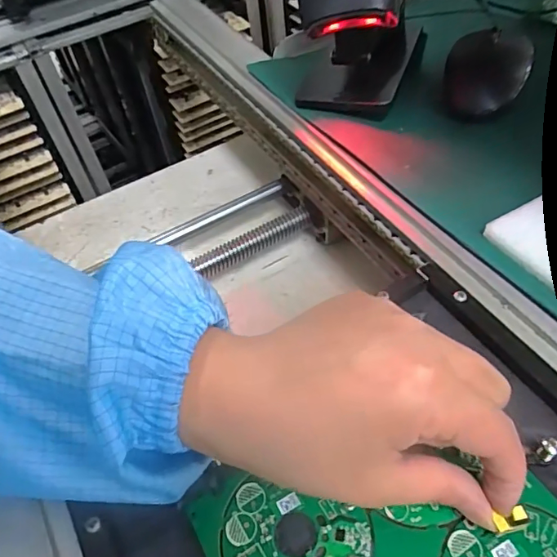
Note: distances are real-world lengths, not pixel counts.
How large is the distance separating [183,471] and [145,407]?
0.038 meters

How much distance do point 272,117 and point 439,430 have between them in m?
0.315

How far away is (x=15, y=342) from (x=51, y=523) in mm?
85

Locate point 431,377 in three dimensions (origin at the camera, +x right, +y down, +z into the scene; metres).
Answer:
(0.055, 0.036, 0.177)

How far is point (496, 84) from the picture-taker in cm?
37.3

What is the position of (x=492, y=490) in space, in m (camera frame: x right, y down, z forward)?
(0.089, 0.088, 0.206)

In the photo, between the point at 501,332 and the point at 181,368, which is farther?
the point at 501,332

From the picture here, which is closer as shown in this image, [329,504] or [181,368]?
[181,368]

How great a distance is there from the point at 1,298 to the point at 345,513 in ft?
0.604

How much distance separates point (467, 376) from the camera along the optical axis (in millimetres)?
188

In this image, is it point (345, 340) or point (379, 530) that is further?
point (379, 530)

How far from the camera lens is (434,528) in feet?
0.728

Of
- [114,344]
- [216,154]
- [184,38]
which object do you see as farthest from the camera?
[216,154]

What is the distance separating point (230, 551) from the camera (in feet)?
0.729

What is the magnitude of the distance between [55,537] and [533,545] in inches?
8.32

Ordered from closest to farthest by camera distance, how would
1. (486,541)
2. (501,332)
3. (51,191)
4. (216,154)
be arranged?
(486,541) → (501,332) → (216,154) → (51,191)

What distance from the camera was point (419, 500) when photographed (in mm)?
205

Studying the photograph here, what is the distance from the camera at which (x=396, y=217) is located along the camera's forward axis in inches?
13.15

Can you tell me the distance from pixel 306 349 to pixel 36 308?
0.400 feet

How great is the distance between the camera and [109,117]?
145.3cm

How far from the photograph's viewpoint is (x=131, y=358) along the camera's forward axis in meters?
0.189

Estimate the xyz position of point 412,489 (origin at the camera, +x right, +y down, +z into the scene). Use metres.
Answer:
(0.055, 0.086, 0.202)

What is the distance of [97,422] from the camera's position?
0.181 meters
